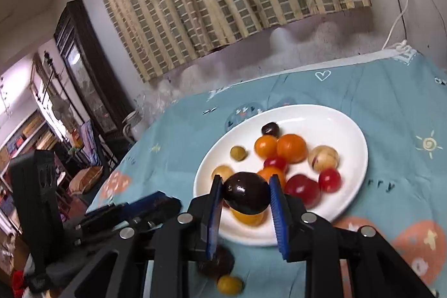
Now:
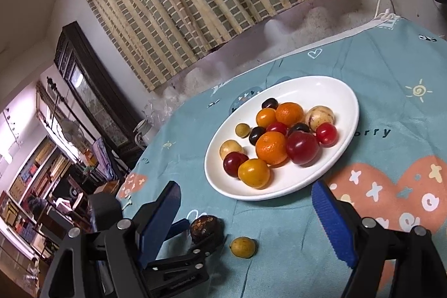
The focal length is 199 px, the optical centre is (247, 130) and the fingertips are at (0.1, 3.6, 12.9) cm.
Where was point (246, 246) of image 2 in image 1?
[231, 284]
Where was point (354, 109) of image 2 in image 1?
[363, 158]
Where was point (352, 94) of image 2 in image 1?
[363, 139]
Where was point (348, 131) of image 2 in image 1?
[354, 181]
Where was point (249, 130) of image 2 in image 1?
[244, 153]
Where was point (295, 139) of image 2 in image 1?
[297, 184]
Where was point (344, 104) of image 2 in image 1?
[352, 147]
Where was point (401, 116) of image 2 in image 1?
[407, 172]
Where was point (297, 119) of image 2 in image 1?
[299, 155]
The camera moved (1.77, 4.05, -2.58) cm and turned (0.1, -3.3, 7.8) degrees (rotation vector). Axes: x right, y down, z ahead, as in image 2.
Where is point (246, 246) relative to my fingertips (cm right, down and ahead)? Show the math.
In image 1: (231, 284)
Lens distortion: too large to triangulate
Depth ≈ 18.3 cm
Right of the camera ≈ -0.2 cm
Down from the camera ≈ 12.1 cm
Offset = (right, down, depth) - fingertips = (-0.2, 12.1, 18.3) - (0.1, 3.6, 12.9) = (-0.3, 8.5, 5.4) cm
If I closed now, would that point be between the fingertips? no
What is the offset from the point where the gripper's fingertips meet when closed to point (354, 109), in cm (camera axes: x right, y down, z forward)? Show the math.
In image 1: (363, 158)
Lens distortion: too large to triangulate
Depth ≈ 22.3 cm
Right of the camera ≈ 13.5 cm
Down from the camera ≈ -2.6 cm
Offset = (right, down, depth) - fingertips = (13.5, -2.6, 22.3) - (0.1, 3.6, 12.9) = (13.4, -6.2, 9.4) cm
If I closed now, would that point be between the fingertips? no
